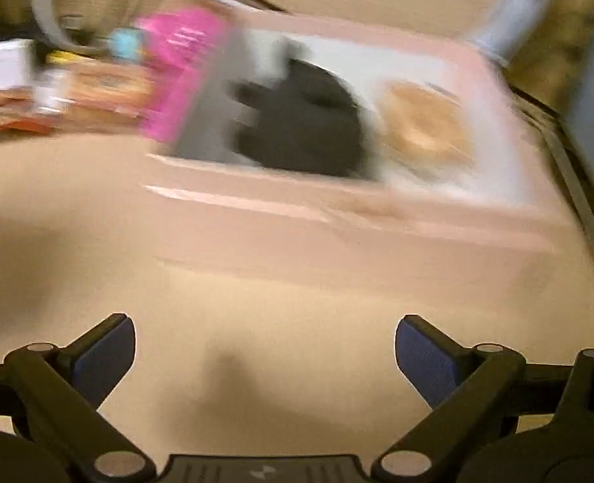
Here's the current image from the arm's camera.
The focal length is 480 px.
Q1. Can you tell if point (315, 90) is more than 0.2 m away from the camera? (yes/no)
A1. yes

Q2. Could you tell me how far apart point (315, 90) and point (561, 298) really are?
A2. about 19.7 cm

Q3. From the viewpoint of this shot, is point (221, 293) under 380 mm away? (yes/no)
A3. yes

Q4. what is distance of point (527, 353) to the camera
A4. about 24.4 cm

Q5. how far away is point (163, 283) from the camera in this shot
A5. about 25.3 cm

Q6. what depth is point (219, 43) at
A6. about 31.0 cm

